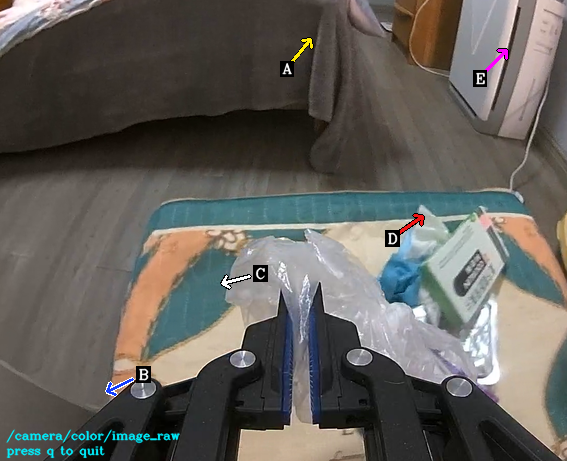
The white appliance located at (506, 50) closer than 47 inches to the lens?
Yes
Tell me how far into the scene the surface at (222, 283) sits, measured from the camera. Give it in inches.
12.9
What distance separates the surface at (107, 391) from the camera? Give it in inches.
17.7
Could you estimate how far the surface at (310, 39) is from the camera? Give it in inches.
23.7
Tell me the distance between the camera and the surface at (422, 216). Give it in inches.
11.5
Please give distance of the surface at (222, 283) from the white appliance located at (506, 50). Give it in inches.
41.5
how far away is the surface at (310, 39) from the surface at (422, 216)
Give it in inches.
20.1
